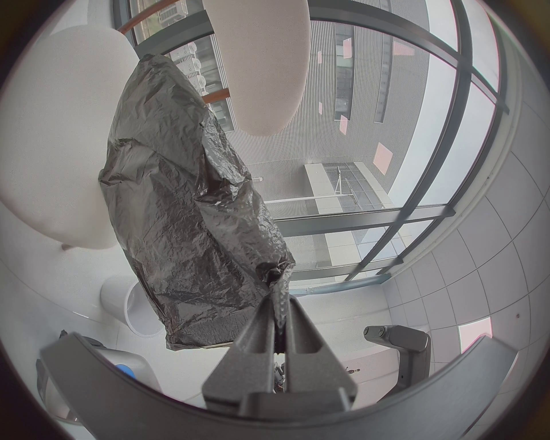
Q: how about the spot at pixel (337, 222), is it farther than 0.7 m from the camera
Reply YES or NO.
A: YES
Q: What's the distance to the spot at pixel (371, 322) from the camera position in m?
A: The camera is 2.75 m from the spot at pixel (371, 322).
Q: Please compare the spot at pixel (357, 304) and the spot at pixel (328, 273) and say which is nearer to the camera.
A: The spot at pixel (328, 273).
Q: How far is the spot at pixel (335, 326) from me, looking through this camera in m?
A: Estimated at 2.88 m.
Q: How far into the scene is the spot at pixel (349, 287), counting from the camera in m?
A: 2.89 m, roughly.
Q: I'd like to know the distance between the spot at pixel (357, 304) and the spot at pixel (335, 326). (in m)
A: Roughly 0.76 m in a straight line.
